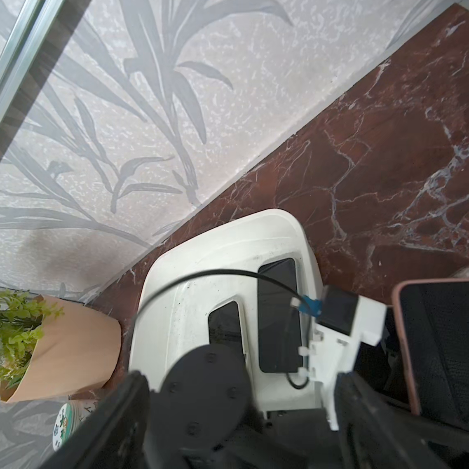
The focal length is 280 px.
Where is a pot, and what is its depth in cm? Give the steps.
Position in the image: (73, 346)
Edges: (33, 349), (109, 378)
Size in the image = √((109 - 33)² + (378 - 349)²) = 81 px
Physical size ≈ 17.8 cm
Distance = focal length × physical size / size in the image = 280 × 17.8 / 81 = 61.5 cm
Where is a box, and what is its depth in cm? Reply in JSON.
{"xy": [222, 239], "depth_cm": 46.2}
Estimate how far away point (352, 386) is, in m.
0.09
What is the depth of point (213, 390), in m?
0.17
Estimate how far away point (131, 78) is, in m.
0.45
